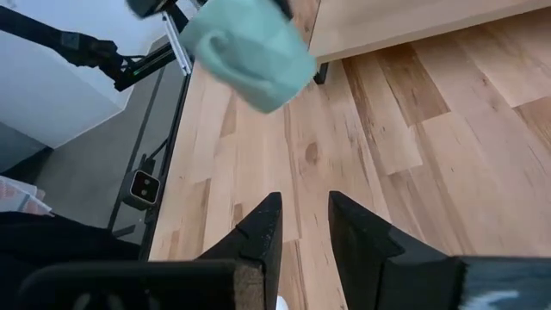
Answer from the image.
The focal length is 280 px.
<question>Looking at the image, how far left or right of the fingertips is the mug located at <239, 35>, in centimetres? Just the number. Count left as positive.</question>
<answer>+4.2</answer>
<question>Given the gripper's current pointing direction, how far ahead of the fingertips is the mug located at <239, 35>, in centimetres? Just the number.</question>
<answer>13.0</answer>
